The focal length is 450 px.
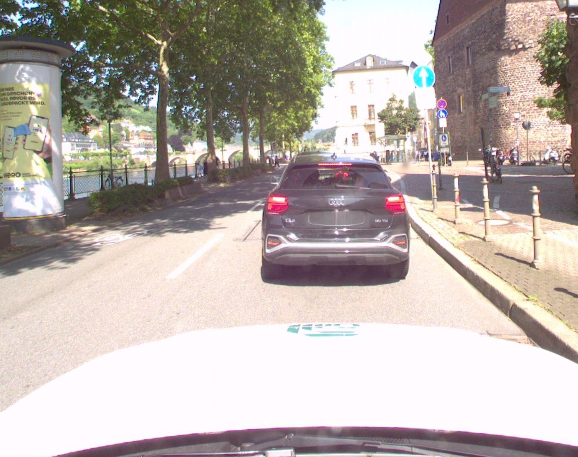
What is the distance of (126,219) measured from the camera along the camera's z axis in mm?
12685

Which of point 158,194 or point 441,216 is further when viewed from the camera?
point 158,194

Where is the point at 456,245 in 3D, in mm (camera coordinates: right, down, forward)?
(2413, 218, 6414)

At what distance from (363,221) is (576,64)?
5.06 metres

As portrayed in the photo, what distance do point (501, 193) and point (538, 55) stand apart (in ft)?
32.8

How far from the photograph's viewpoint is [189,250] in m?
7.59

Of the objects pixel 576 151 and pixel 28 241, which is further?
pixel 28 241

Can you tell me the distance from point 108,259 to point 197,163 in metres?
28.8

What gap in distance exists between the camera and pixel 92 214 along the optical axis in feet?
42.0

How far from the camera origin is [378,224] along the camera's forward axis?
5134 millimetres

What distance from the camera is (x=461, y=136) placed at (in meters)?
46.4

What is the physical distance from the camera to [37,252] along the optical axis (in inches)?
347

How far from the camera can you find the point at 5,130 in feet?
33.3

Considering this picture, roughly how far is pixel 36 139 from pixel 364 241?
8.60 m

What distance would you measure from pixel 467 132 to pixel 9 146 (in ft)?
143

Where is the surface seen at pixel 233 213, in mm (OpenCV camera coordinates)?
(-1431, -448, 11963)

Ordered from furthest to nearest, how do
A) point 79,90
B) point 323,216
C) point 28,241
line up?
point 79,90, point 28,241, point 323,216

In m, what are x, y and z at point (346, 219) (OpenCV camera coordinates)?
(0.66, -0.12, 5.07)

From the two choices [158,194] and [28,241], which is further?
[158,194]

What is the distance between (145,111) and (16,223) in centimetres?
2142

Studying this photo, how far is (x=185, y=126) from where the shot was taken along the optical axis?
1559 inches

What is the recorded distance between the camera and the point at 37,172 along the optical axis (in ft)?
34.0

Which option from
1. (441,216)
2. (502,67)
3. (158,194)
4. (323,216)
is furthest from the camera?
(502,67)
